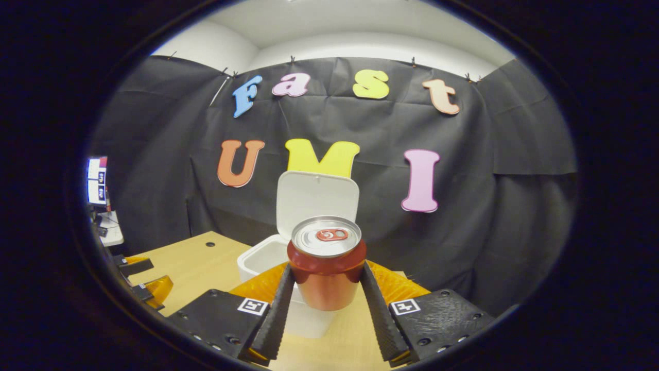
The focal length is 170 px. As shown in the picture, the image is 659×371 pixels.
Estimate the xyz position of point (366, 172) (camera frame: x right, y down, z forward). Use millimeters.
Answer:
(146, -90, 685)

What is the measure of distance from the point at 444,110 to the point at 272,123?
0.889 m

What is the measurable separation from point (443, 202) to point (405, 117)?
46.9cm

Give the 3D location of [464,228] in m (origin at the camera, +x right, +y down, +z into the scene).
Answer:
(0.624, 0.197, 0.567)

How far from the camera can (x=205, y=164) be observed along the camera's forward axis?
805 mm

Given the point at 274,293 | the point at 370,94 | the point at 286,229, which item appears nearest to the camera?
the point at 274,293

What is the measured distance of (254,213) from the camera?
0.774m

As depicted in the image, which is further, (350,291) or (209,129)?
(209,129)

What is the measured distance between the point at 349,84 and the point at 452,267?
3.905ft

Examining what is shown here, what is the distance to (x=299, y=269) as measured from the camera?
10.7 centimetres

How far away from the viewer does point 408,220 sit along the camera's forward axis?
63.8 cm

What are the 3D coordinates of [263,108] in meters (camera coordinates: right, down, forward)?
(-0.388, -0.532, 0.771)

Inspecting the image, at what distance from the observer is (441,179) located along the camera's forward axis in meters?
0.591

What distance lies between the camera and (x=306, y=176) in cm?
36.2

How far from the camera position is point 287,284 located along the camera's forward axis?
9.8cm

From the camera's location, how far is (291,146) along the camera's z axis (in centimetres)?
74.4

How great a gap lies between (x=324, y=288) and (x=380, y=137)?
70.2 cm

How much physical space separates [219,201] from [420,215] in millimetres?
1055

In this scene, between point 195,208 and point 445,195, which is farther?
point 195,208

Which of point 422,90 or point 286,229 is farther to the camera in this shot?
point 422,90

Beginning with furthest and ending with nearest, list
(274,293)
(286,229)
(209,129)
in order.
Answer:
(209,129)
(286,229)
(274,293)

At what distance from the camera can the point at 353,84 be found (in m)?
0.688

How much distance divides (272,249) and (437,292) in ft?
1.238
